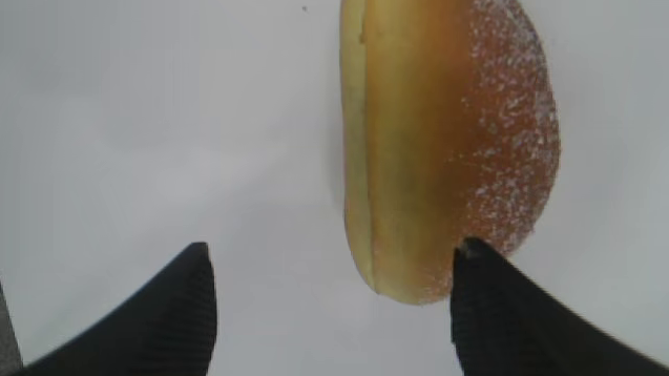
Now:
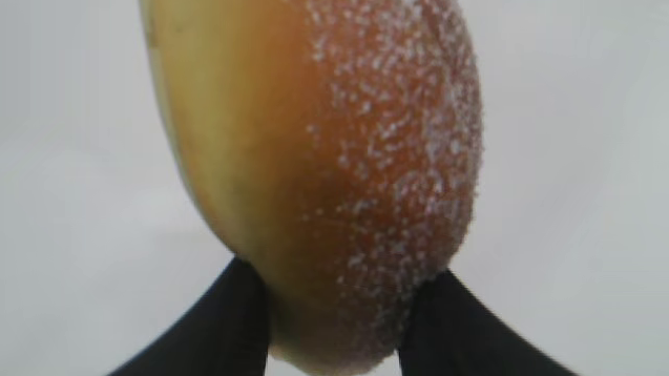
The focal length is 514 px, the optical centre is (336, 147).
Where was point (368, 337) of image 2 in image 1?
moved
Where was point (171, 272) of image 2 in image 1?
[264, 209]
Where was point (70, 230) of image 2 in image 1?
[172, 160]
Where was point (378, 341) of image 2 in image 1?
moved
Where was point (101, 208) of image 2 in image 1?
[202, 141]
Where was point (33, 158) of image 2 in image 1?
[141, 87]
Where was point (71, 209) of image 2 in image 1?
[174, 140]
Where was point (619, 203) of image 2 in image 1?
out of view
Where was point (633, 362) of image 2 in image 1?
out of view
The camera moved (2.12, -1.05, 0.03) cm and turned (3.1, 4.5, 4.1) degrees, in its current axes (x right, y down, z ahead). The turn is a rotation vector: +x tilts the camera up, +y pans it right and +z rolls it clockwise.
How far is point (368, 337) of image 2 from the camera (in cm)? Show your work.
Match in image 1: it moved, so can't triangulate
Estimated depth ≈ 10.0 cm
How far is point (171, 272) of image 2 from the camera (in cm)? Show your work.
Match in image 1: (264, 209)
Lens distortion: small
With the camera's turn undone = (264, 209) rotated by (-3.1, -4.5, -4.1) degrees = (227, 245)
Disparity in x = 227 - 171 = 56 px
Pixels from centre = 227 - 336 = -109 px
Depth = (focal length · move right - pixels from centre · move ahead) / disparity = (514 · 2.12 - (-109) · 0.03) / 56 = (1089.68 - (-3.27)) / 56 = 1092.95 / 56 = 19.5 cm
